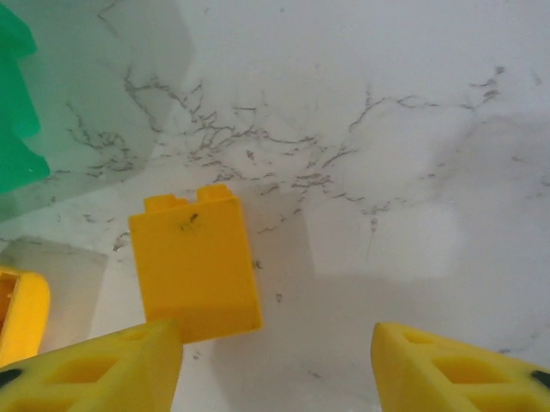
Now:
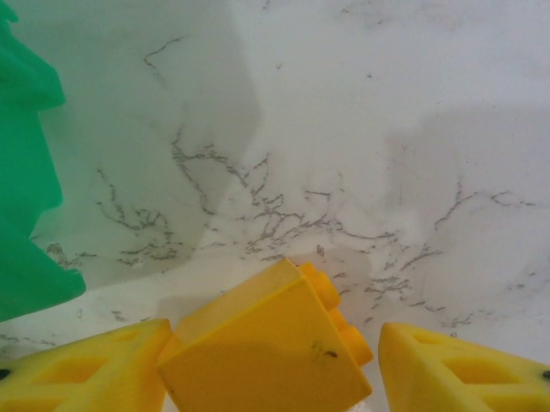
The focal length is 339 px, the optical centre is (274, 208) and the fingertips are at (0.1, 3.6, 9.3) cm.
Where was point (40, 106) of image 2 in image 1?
[17, 53]
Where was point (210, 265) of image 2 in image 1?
[160, 173]
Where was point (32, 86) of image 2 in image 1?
[9, 37]
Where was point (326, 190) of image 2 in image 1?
[251, 106]
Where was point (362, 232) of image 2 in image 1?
[285, 138]
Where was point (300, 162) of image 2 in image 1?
[228, 85]
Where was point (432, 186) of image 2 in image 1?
[344, 96]
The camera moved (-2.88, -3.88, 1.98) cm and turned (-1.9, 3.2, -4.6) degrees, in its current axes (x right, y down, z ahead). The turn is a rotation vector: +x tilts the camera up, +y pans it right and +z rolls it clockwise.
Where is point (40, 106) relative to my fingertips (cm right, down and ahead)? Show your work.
Match in image 1: (17, 53)
Lens distortion: small
Without the rotation = (17, 53) rotated by (1.9, -3.2, 4.6) degrees = (-4, 9)
Disparity in y = 9 − 106 = -97 px
Pixels from centre = 9 − 208 = -199 px
Depth = (focal length × move down − pixels from centre × move ahead) ÷ disparity = (339 × (-3.88) − (-199) × 1.98) ÷ (-97) = (-1315.32 − (-394.02)) ÷ (-97) = -921.3 ÷ (-97) = 9.5 cm
Right of the camera = (x − centre x) × depth ÷ focal length = (40 − 274) × 9.5 ÷ 339 = -6.6 cm
Down from the camera = (y − centre y) × depth ÷ focal length = (106 − 208) × 9.5 ÷ 339 = -2.9 cm
From the fingertips = (right, down, depth) − fingertips = (-6.6, -2.9, 9.5) − (0.1, 3.6, 9.3) = (-6.7, -6.5, 0.2) cm
If I closed now, would that point be between the fingertips? no
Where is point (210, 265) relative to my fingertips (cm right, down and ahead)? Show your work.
Match in image 1: (160, 173)
Lens distortion: small
Without the rotation = (160, 173) rotated by (1.9, -3.2, 4.6) degrees = (142, 151)
Disparity in y = 151 − 265 = -114 px
Pixels from centre = 151 − 208 = -57 px
Depth = (focal length × move down − pixels from centre × move ahead) ÷ disparity = (339 × (-3.88) − (-57) × 1.98) ÷ (-114) = (-1315.32 − (-112.86)) ÷ (-114) = -1202.46 ÷ (-114) = 10.5 cm
Right of the camera = (x − centre x) × depth ÷ focal length = (210 − 274) × 10.5 ÷ 339 = -2.0 cm
Down from the camera = (y − centre y) × depth ÷ focal length = (265 − 208) × 10.5 ÷ 339 = 1.8 cm
From the fingertips = (right, down, depth) − fingertips = (-2.0, 1.8, 10.5) − (0.1, 3.6, 9.3) = (-2.1, -1.8, 1.2) cm
If I closed now, would that point be between the fingertips? no
